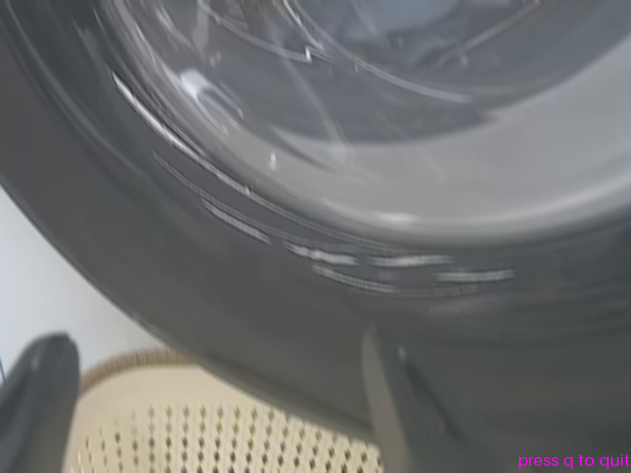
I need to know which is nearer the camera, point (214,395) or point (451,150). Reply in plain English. That's point (451,150).
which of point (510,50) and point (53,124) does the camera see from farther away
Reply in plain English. Looks like point (510,50).
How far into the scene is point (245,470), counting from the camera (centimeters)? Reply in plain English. It's 50.6 cm away.
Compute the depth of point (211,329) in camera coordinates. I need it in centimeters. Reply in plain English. I'd estimate 33.6 cm.
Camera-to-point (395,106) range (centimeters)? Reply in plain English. Looks like 37.9 cm.
